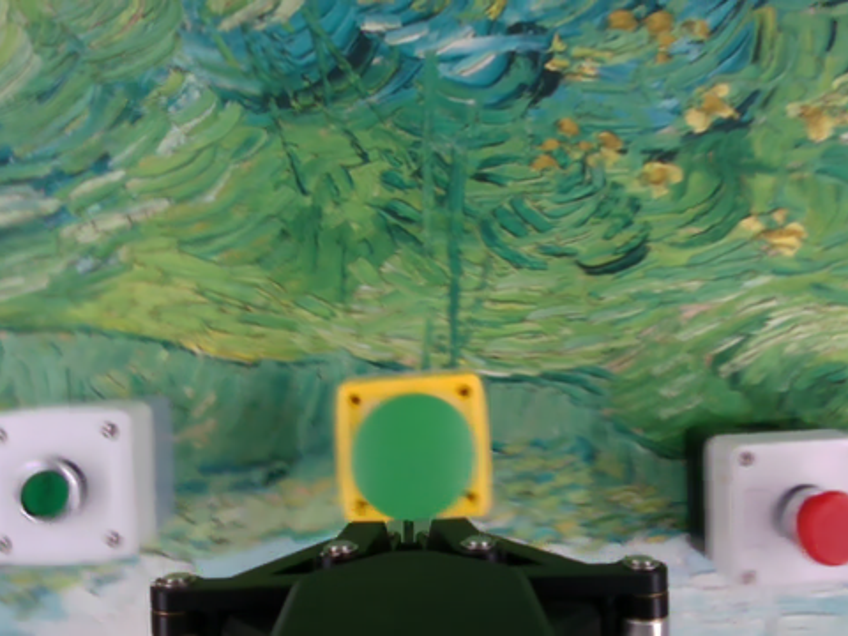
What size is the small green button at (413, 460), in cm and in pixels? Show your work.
True size ≈ 5.8 cm
Opposite edges: (413, 394), (413, 518)
Apparent size = 518 − 394 = 124 px
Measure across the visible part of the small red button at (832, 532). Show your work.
True size ≈ 3.4 cm
Opposite edges: (832, 492), (832, 566)
Apparent size = 566 − 492 = 74 px
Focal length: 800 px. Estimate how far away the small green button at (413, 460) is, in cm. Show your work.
Depth = focal length × true size ÷ apparent size = 800 × 5.8 ÷ 124 = 37.4 cm
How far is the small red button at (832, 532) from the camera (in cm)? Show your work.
Depth = focal length × true size ÷ apparent size = 800 × 3.4 ÷ 74 = 36.8 cm
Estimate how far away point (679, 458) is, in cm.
46.0
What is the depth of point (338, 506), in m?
0.459
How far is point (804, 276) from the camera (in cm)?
45.9
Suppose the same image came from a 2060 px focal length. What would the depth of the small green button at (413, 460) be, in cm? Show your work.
Depth = focal length × true size ÷ apparent size = 2060 × 5.8 ÷ 124 = 96.4 cm
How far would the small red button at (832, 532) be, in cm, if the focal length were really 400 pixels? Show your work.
Depth = focal length × true size ÷ apparent size = 400 × 3.4 ÷ 74 = 18.4 cm
